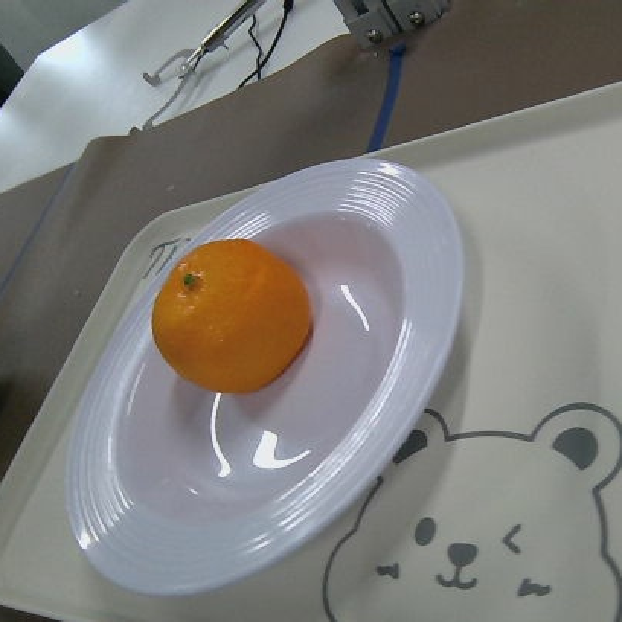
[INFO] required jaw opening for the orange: 2.8 in
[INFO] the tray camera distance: 11.1 in
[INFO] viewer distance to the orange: 12.3 in
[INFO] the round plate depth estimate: 11.8 in
